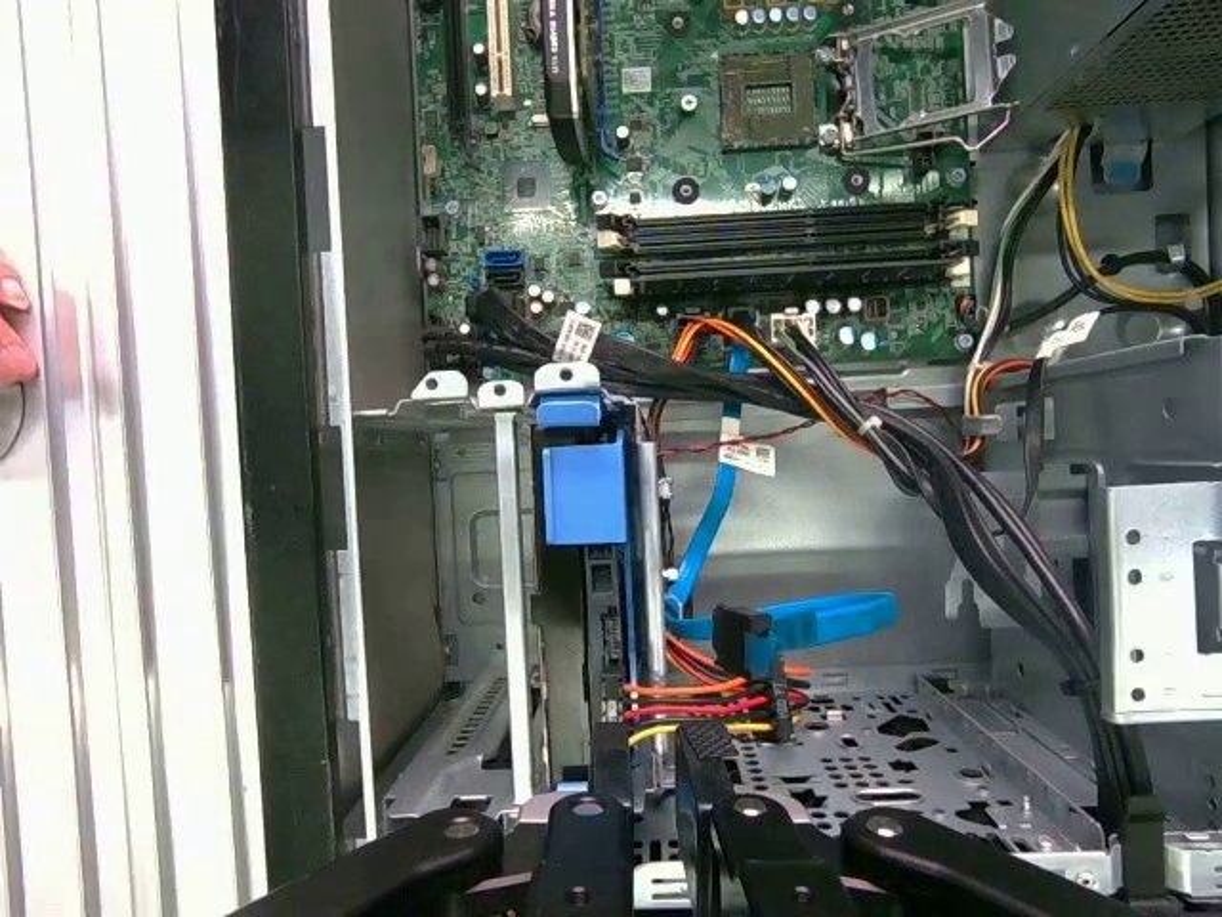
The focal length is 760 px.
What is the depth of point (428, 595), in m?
0.34
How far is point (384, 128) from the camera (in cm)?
29.4
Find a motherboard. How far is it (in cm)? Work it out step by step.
Position in the image: (642, 163)
Edges: (421, 181), (970, 181)
Apparent size = 970 - 421 = 549 px
Real size ≈ 24.5 cm
Depth = focal length * real size / apparent size = 760 * 24.5 / 549 = 33.9 cm
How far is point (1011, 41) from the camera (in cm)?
30.3
